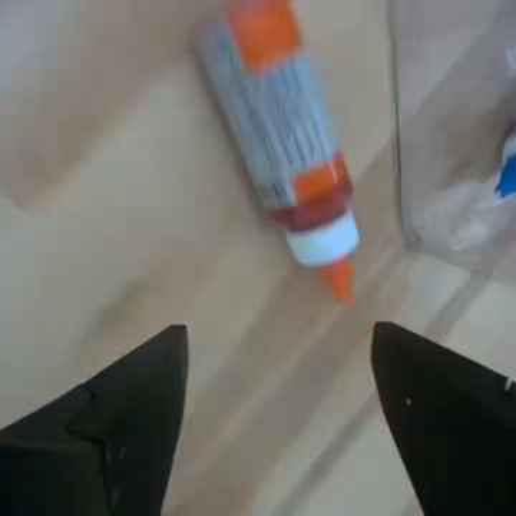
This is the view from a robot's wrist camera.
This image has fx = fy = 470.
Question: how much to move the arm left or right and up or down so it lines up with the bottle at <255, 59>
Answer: It needs 0.006 m to the left and 0.067 m up.

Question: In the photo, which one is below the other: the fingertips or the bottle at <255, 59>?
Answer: In the photo, the fingertips are below the bottle at <255, 59>.

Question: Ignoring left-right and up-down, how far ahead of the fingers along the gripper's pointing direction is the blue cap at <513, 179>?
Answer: 0.150 m.

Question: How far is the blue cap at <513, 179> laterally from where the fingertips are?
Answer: 0.133 m to the right, more or less.

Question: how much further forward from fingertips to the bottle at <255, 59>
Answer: Still 0.082 m.

